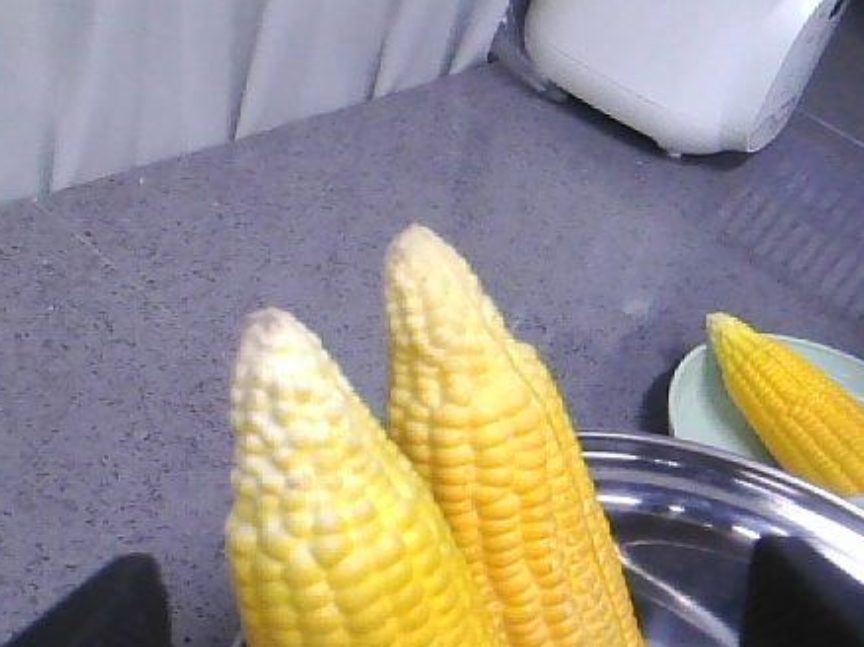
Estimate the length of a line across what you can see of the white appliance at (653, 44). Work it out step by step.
True span: about 22.0 cm
Edge pixels: (525, 44), (825, 44)
Span in the image = 825 - 525 = 300 px
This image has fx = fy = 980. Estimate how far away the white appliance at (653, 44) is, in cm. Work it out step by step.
Distance = focal length * true span / span in the image = 980 * 22.0 / 300 = 71.9 cm
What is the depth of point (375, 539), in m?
0.163
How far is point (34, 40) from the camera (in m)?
0.463
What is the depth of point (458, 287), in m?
0.200
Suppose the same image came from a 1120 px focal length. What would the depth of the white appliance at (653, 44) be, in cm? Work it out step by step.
Distance = focal length * true span / span in the image = 1120 * 22.0 / 300 = 82.1 cm
